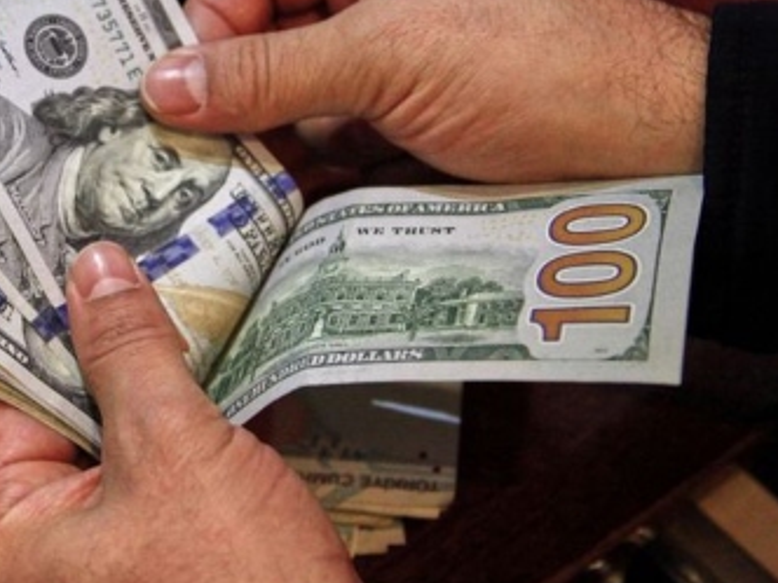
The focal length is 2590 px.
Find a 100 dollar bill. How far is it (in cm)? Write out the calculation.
Pixel: (474, 291)
Endpoints: (240, 328), (690, 258)
Apparent span = √((690 - 240)² + (328 - 258)²) = 455 px
Real span ≈ 12.0 cm
Distance from the camera = focal length · real span / apparent span = 2590 · 12.0 / 455 = 68.3 cm
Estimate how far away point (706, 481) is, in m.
0.716
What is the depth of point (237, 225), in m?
0.712
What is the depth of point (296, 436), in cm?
71.1
